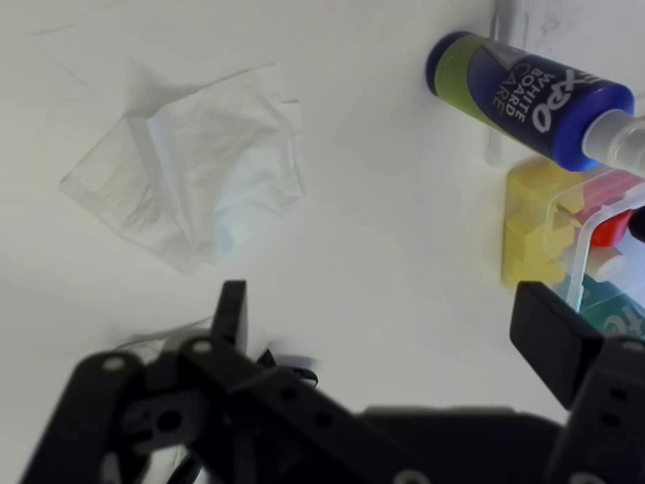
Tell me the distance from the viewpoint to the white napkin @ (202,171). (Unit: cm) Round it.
Looks like 36 cm.
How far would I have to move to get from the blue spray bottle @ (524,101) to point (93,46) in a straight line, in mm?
Looks like 257 mm.
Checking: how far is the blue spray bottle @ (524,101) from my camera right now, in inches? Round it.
Looks like 12 in.
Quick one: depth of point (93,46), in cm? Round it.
Looks like 28 cm.
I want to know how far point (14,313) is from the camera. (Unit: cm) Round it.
About 36 cm from the camera.
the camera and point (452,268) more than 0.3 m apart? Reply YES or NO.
YES.
